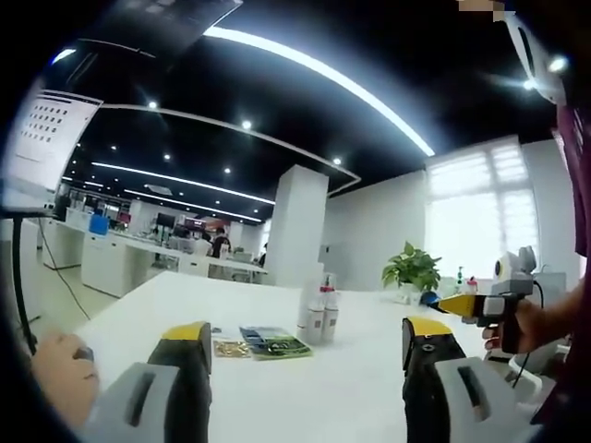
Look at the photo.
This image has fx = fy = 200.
The camera is separated from the spot at pixel <446, 134> by 187 centimetres.
In the comparison between the white pillar at pixel <296, 226> and the white table at pixel <278, 388>, the closer to the camera is the white table.
Along the camera's viewing axis, the potted green plant at pixel <414, 270> is 101 centimetres out.
Measured in 3D, the distance from the potted green plant at pixel <414, 270> to the white pillar at pixel <296, 226> is 231 centimetres.
Measured point to point, the white table at pixel <278, 388> and the spot at pixel <155, 201> are 665 centimetres apart.
Measured from the camera, the spot at pixel <157, 128> sits behind the spot at pixel <355, 299> by 138 centimetres.
